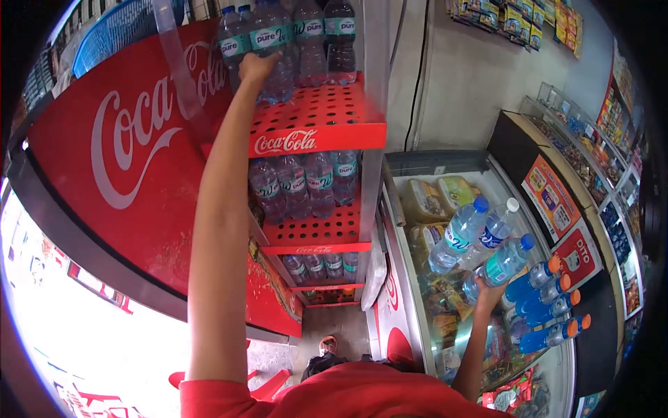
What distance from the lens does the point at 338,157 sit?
601 millimetres

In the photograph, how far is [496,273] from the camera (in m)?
0.34

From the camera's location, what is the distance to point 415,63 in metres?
0.53

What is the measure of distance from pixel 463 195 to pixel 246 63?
93.5 cm

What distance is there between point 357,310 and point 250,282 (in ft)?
2.92

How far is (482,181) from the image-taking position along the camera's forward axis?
2.929 feet

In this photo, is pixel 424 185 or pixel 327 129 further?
pixel 424 185

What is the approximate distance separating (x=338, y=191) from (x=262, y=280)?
40.4 centimetres

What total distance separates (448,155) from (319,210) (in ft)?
2.13

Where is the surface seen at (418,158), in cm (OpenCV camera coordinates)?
(39.4, -22.1, 89.5)

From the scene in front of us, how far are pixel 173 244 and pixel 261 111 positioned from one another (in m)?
0.34

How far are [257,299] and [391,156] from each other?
795 mm

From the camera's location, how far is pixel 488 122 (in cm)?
73.6

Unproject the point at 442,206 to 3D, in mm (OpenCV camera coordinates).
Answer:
(461, -5, 802)

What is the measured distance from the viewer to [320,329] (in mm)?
1219

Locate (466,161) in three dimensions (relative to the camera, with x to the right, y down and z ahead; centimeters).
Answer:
(65.1, -22.0, 86.9)

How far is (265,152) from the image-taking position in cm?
35.6

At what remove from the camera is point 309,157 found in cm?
55.7

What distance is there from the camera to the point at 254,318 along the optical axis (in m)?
0.58
